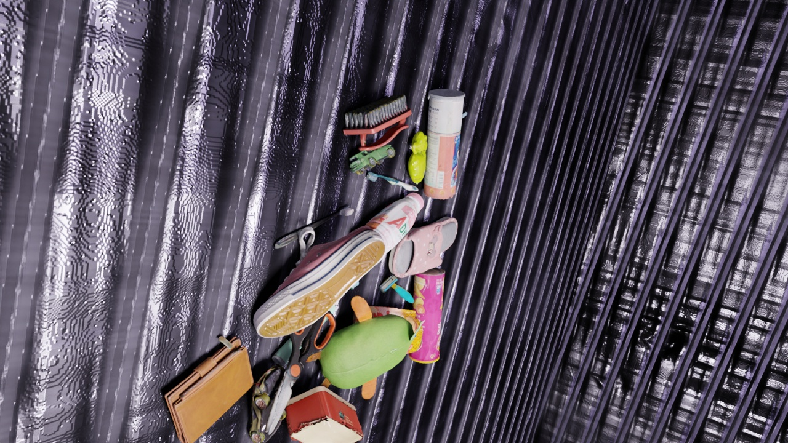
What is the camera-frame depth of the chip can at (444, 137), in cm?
115.2
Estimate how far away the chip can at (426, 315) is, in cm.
128.9
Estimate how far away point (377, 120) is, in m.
0.927
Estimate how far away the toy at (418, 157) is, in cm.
112.0
